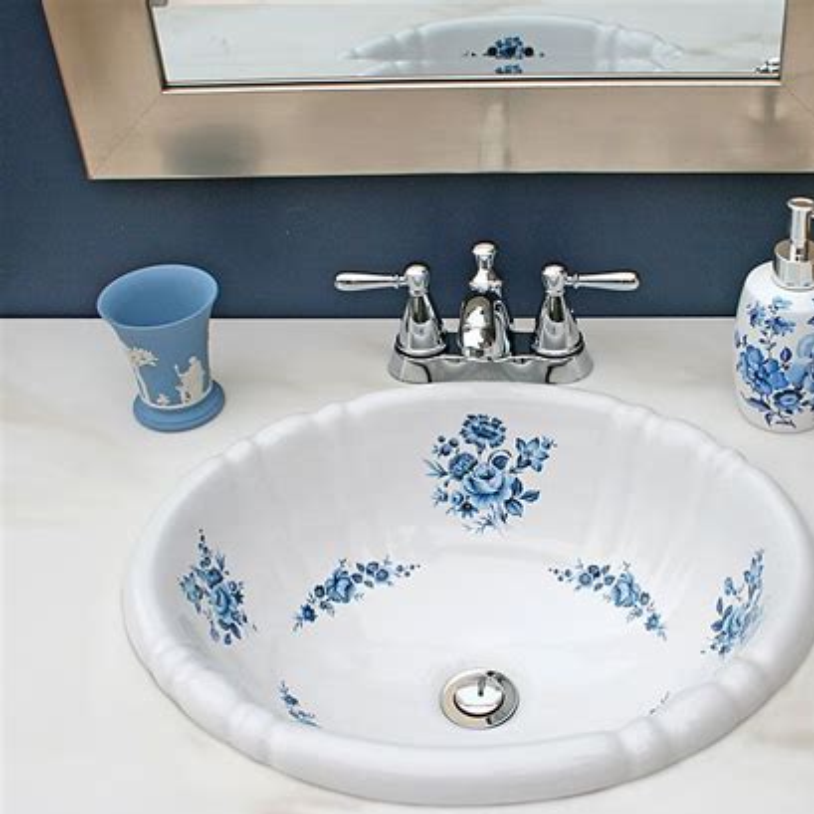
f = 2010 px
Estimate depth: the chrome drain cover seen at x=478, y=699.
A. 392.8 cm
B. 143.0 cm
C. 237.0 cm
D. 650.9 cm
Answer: B
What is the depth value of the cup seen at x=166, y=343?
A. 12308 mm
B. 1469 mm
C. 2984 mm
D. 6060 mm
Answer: B
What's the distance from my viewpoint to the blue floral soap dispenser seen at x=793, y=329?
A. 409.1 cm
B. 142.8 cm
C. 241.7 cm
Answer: B
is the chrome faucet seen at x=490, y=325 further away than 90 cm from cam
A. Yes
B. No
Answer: A
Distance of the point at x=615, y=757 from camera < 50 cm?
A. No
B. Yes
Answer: A
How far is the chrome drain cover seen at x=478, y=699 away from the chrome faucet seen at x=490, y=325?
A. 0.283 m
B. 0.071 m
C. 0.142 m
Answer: A
